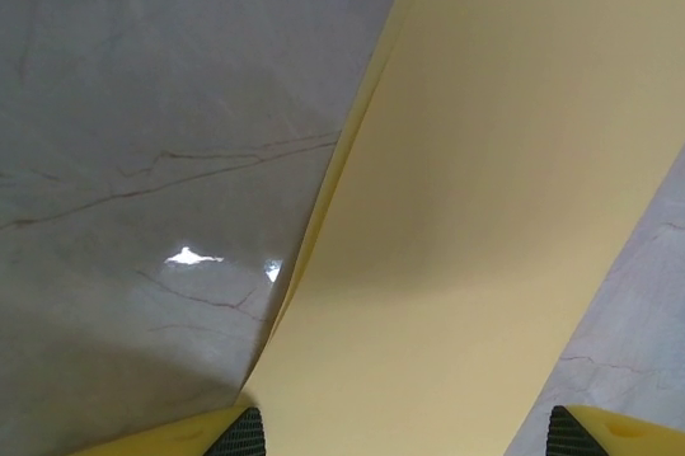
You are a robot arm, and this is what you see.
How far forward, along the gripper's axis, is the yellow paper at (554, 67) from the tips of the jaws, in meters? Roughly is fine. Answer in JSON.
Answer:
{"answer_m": 0.03}
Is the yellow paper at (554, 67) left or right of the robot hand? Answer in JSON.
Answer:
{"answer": "right"}
